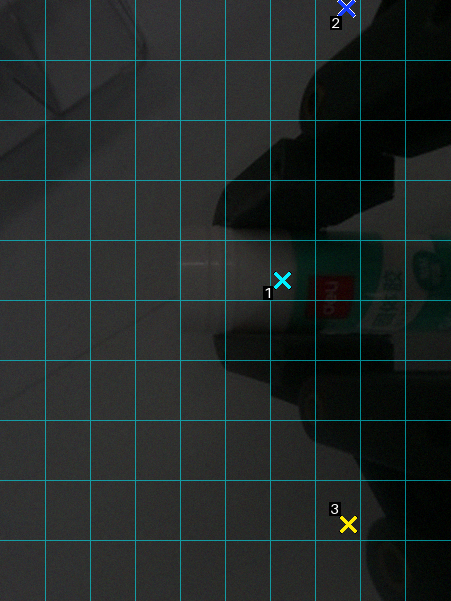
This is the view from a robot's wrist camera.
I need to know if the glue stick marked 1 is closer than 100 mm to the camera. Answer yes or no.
Yes.

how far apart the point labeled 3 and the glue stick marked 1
94 mm.

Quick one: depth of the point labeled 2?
140 mm.

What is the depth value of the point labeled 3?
127 mm.

